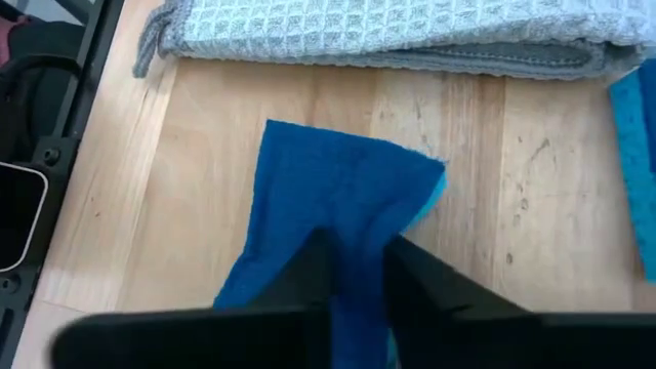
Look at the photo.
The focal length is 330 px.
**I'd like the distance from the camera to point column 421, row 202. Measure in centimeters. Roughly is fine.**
9 cm

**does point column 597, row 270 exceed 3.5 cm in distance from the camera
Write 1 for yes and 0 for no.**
1

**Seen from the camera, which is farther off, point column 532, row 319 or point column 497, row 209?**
point column 497, row 209

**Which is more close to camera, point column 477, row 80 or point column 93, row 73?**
point column 477, row 80

